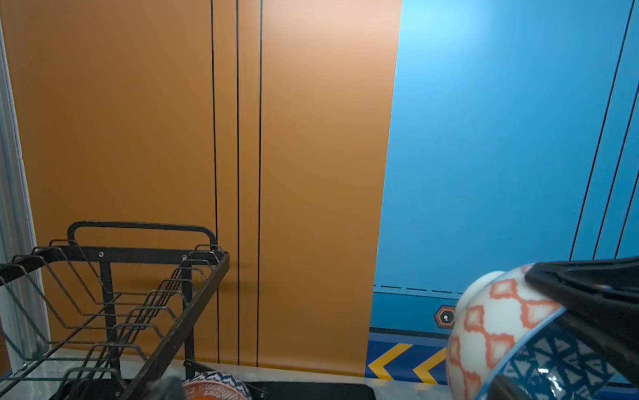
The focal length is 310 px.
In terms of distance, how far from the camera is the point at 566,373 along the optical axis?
172mm

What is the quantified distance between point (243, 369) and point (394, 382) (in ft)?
0.899

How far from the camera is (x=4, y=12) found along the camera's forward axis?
1.664 ft

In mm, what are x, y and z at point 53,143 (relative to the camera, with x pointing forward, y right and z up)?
(539, -431, 84)

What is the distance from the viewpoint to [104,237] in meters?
0.562

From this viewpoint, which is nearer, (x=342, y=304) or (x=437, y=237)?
(x=437, y=237)

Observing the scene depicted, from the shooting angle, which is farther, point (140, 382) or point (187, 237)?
point (187, 237)

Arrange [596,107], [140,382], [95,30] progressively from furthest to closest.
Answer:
1. [95,30]
2. [596,107]
3. [140,382]

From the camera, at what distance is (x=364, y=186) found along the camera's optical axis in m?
0.503

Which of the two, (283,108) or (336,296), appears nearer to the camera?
(283,108)

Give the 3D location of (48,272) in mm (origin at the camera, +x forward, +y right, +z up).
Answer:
(586, -487, -125)

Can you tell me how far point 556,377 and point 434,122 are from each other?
1.216 feet

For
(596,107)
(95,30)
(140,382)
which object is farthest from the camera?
(95,30)

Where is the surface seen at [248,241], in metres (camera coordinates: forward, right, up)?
(0.539, -0.121, -0.068)

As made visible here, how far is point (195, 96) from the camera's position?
503mm

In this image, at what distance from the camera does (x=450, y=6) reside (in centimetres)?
44.7

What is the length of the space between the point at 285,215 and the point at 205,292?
0.245 metres

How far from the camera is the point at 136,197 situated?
544 mm

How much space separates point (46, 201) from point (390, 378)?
0.672 m

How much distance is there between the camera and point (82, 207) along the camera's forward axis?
1.824ft

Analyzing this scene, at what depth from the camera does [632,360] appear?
98 millimetres

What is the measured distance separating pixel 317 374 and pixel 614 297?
0.533 meters

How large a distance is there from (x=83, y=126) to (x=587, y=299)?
65.2 cm
